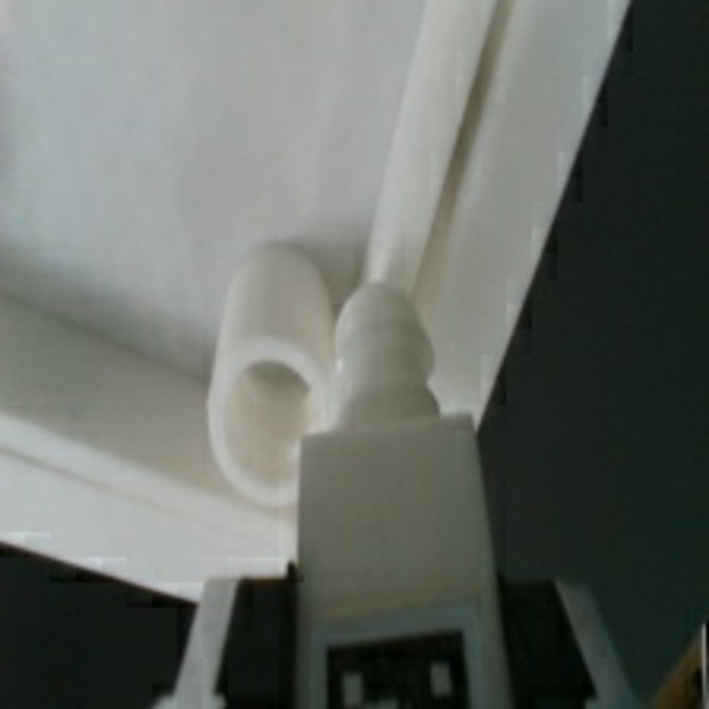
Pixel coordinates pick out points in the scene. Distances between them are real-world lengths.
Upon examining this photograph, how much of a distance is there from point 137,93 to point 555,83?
93mm

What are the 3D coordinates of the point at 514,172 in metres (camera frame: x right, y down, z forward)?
(0.033, -0.021, 0.105)

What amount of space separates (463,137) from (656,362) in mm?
98

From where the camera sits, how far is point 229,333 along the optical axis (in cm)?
12.0

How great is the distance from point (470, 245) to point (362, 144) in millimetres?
32

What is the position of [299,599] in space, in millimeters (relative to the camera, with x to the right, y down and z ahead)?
(-8, 20, 70)

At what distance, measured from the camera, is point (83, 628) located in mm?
193

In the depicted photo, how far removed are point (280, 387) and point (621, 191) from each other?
0.328 feet

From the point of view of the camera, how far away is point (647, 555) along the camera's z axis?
196mm

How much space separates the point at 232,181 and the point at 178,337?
0.032 metres

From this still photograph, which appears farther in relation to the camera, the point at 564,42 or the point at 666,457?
the point at 666,457

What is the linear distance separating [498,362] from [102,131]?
0.331 feet

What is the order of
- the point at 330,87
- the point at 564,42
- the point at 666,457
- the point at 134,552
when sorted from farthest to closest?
the point at 666,457 > the point at 134,552 > the point at 330,87 > the point at 564,42

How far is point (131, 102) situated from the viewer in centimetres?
12.0

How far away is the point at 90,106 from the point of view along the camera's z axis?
0.119 meters

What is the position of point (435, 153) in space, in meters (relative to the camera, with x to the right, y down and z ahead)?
(0.016, -0.023, 0.103)

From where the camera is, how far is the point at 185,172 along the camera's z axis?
4.95 inches

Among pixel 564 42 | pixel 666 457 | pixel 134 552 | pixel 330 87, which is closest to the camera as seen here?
pixel 564 42

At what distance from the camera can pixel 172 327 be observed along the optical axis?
0.459 ft

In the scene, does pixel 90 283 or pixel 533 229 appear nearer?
pixel 533 229

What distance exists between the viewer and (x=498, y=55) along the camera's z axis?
0.321 ft

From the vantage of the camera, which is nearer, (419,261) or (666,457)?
(419,261)

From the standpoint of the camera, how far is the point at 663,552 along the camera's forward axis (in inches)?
7.71
